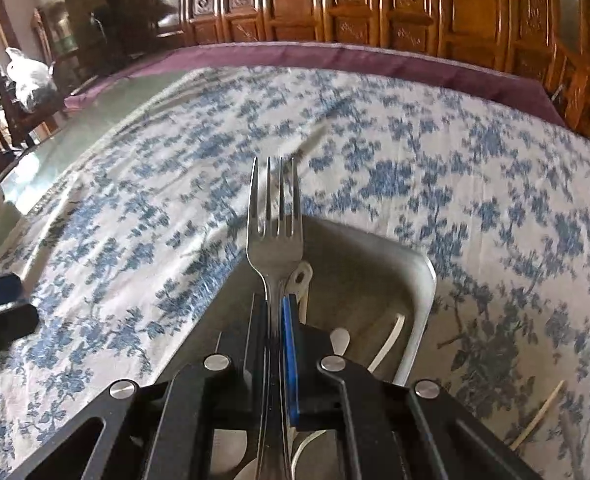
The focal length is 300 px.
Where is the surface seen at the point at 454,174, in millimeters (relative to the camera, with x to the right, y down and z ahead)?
(184, -73, 306)

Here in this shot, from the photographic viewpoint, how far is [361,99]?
425 mm

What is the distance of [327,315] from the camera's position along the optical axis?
0.725ft

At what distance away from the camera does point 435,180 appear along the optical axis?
303 mm

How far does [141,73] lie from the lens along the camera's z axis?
105.3 cm

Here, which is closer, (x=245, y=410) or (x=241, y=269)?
(x=245, y=410)

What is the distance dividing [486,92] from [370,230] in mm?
751

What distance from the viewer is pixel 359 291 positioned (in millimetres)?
228

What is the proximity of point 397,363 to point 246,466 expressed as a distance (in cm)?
12.1

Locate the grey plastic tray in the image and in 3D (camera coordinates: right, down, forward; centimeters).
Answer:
(420,292), at (8.5, 3.5, 19.0)

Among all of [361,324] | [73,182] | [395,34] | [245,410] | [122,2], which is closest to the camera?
[245,410]

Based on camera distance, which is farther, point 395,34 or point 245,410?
point 395,34

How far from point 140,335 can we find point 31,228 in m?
0.298

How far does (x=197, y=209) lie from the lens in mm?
306

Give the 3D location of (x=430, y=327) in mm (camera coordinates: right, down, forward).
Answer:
(103, 66, 207)

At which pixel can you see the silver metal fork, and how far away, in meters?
[276, 242], 0.149 meters

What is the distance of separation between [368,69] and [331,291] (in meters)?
0.791

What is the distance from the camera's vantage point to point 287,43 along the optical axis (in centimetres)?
101.3

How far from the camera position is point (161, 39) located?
1265mm
